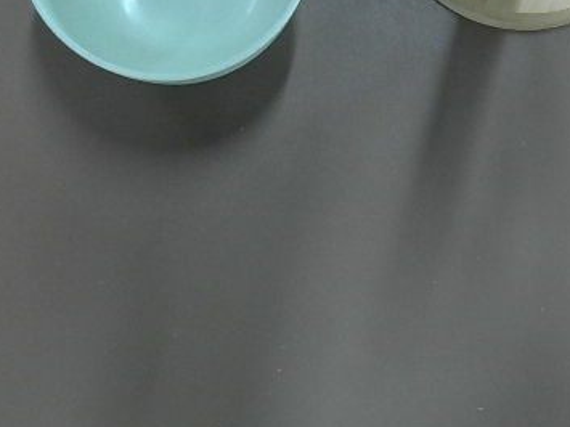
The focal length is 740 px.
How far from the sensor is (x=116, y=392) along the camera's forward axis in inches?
14.95

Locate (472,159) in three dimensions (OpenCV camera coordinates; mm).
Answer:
(98, -28, 384)

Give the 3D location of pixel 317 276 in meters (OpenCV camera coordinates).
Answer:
(0.017, 0.033, 0.381)

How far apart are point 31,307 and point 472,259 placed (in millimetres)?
228

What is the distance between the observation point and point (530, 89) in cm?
38.7

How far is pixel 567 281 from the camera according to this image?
375 millimetres

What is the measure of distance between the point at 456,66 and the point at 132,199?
0.182 metres

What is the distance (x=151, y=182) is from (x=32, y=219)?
2.51 inches

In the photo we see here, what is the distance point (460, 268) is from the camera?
0.378 meters

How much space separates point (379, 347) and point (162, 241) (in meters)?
0.124

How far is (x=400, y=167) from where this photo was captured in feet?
1.264

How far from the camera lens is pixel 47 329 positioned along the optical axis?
38.5cm

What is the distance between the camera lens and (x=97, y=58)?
342mm

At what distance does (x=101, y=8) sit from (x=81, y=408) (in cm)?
20.1

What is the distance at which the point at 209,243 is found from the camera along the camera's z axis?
15.18 inches

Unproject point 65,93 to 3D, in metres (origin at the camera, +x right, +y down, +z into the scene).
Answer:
(-0.114, -0.062, 0.397)

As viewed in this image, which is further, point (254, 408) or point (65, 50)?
point (65, 50)

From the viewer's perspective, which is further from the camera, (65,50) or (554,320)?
(65,50)

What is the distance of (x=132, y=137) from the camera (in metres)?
0.393

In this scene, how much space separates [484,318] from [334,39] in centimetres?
16.5
